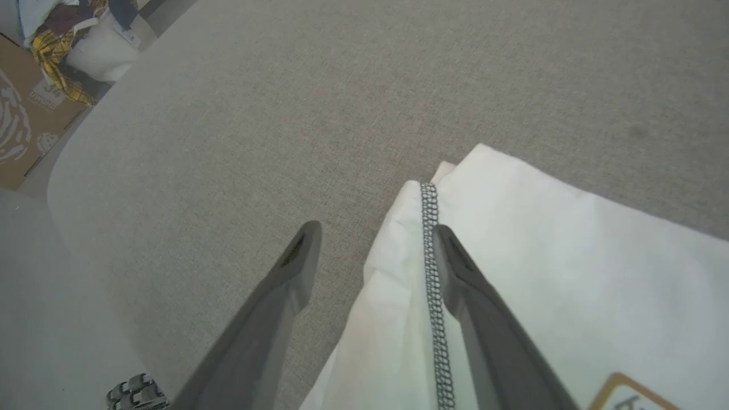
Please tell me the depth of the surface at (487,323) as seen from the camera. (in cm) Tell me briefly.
Maybe 7.0 cm.
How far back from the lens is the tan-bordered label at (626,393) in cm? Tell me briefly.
10.7 cm, roughly.
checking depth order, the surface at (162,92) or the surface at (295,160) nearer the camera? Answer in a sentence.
That would be the surface at (295,160).
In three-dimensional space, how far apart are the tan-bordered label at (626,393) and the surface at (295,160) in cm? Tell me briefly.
Looks like 21.2 cm.
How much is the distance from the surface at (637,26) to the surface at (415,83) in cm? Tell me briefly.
Approximately 14.6 cm.
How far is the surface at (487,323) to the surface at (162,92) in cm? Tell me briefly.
Somewhere around 37.4 cm.
